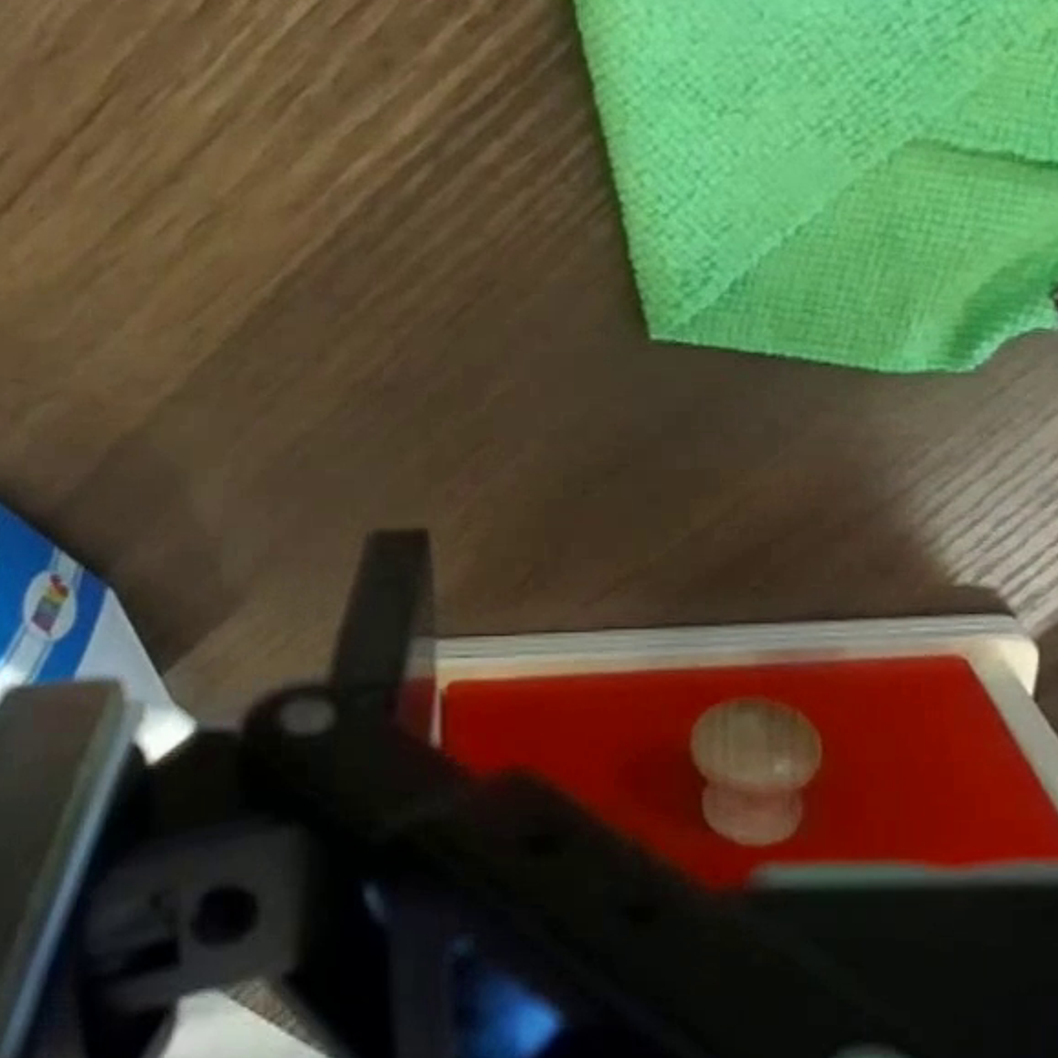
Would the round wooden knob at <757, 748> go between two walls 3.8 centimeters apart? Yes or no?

yes

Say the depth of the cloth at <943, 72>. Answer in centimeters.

around 24.3 centimeters

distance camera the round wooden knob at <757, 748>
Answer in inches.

around 9.7 inches

